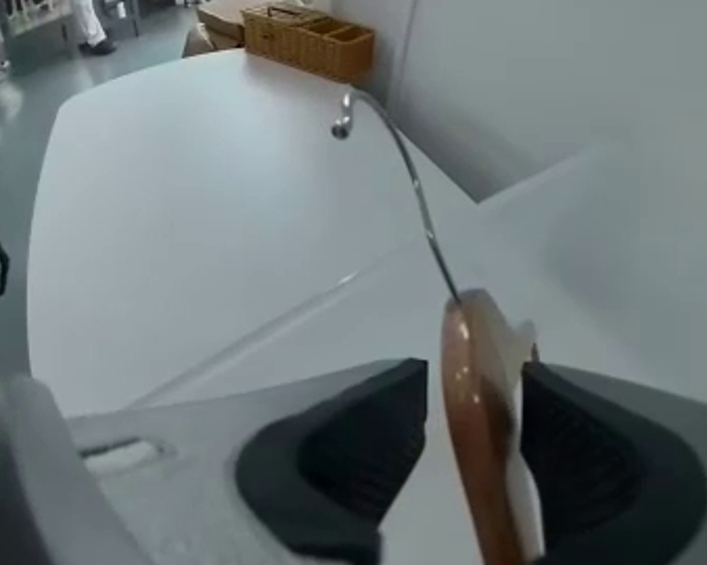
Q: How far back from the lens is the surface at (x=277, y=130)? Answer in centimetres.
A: 53.4 centimetres
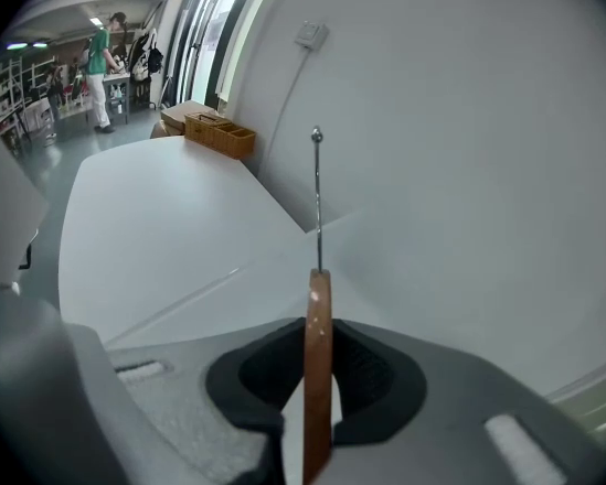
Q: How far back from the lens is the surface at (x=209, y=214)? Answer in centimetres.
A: 42.5 centimetres
